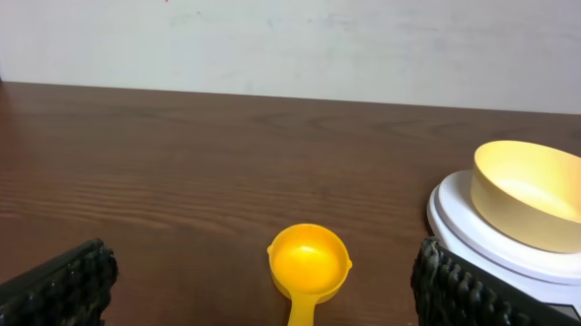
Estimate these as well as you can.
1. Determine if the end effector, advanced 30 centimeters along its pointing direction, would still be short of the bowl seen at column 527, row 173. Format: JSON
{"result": false}
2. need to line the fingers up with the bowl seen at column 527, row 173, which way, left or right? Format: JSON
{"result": "right"}
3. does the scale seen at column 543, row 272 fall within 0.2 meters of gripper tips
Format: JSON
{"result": false}
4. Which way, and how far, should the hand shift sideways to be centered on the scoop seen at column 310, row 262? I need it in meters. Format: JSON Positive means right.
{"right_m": 0.037}
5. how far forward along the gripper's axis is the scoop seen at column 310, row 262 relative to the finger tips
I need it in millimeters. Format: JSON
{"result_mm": 138}
